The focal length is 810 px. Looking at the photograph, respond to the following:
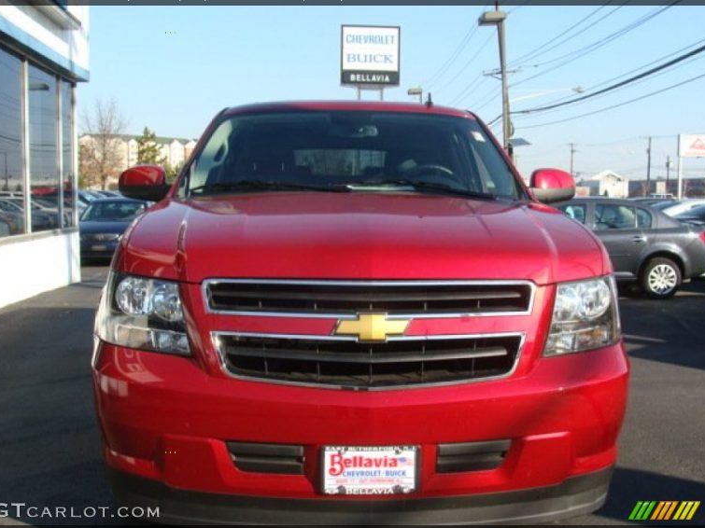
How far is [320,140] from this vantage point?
4.51 meters

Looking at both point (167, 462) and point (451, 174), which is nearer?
point (167, 462)

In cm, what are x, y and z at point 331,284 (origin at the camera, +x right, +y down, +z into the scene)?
(-7, 7, 274)

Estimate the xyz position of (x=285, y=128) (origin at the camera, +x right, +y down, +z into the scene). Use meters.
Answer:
(-0.38, -0.77, 4.59)

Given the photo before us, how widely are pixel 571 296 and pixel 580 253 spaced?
0.19 metres

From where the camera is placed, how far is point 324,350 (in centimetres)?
276

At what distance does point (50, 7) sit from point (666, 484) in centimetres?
1069

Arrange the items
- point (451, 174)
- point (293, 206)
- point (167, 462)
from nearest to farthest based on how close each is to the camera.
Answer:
1. point (167, 462)
2. point (293, 206)
3. point (451, 174)

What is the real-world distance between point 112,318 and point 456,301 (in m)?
1.25

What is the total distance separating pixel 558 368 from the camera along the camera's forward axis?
283cm

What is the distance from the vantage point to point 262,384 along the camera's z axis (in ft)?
8.90

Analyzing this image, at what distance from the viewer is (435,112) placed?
16.0 ft

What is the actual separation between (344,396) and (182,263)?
0.75m

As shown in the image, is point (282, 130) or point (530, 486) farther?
point (282, 130)

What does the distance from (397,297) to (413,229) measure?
39 cm

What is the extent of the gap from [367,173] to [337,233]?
1413mm

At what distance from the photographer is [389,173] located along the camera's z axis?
4.33 metres

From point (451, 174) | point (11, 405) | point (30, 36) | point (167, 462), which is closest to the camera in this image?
point (167, 462)

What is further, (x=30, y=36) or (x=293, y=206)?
(x=30, y=36)

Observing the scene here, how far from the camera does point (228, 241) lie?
2.92 meters

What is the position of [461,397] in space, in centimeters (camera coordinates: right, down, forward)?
(36, 45, 270)

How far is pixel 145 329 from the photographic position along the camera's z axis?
2878mm

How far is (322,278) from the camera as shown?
274 centimetres
